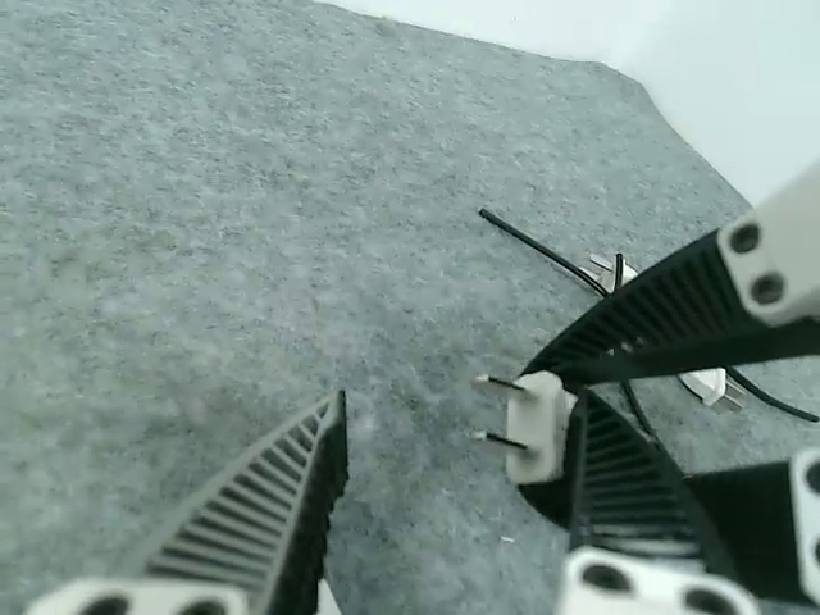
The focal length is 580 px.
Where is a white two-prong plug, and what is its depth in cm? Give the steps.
Location: (540, 404)
Opposite edges: (525, 376), (525, 483)
Apparent span = 483 - 376 = 107 px
Actual span ≈ 2.5 cm
Depth = focal length * actual span / apparent span = 580 * 2.5 / 107 = 13.6 cm
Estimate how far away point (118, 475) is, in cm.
16.6
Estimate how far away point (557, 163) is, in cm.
45.4
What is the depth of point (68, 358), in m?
0.18
